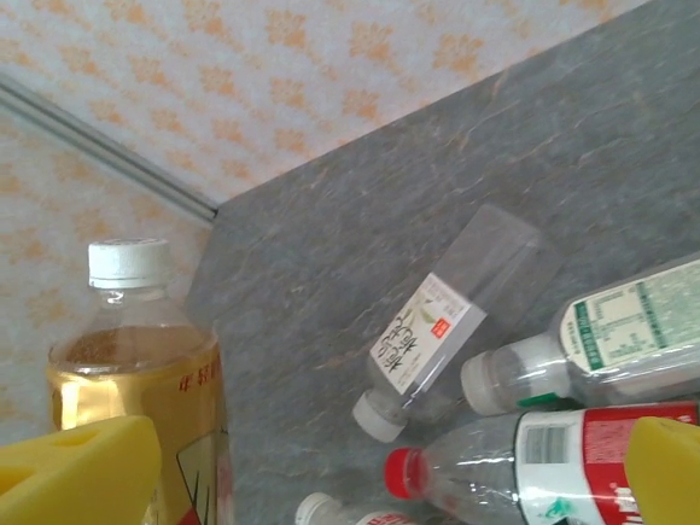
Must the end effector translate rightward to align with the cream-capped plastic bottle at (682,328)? Yep.
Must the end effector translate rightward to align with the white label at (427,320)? Yep.
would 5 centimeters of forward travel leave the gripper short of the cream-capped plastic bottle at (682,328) Yep.
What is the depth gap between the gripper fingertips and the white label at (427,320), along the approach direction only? 22.2 centimeters.
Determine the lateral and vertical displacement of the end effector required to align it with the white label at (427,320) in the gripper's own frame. Right: 2.6 centimeters, then down: 11.7 centimeters.
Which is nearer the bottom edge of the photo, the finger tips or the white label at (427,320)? The finger tips.
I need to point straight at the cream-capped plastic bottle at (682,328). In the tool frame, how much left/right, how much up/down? Right: 13.9 centimeters, then down: 5.4 centimeters.
